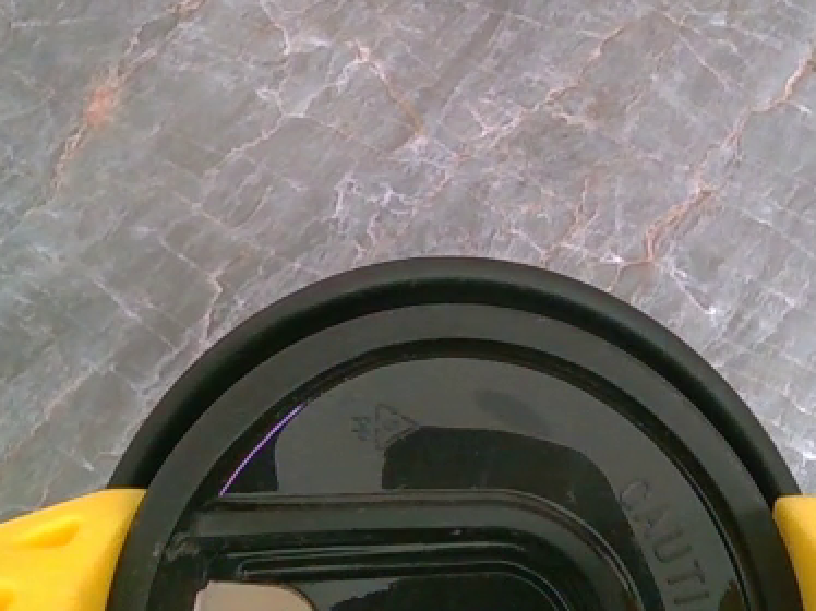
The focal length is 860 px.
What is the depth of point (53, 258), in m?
0.253
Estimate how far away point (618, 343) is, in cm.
10.0
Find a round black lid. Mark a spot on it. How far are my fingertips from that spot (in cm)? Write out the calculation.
Where the fingertips would meet: pixel (462, 542), depth ≈ 9.4 cm
Round black lid: pixel (509, 489), depth ≈ 9.3 cm
Ahead = object depth - fingertip depth = 9.3 - 9.4 = -0.1 cm
Right of the fingertips ≈ 0.5 cm
Down from the fingertips ≈ -0.6 cm
Straight-line distance = √(ahead² + right² + down²) = √((-0.1)² + 0.5² + (-0.6)²) = 0.8 cm
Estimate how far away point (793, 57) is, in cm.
28.4
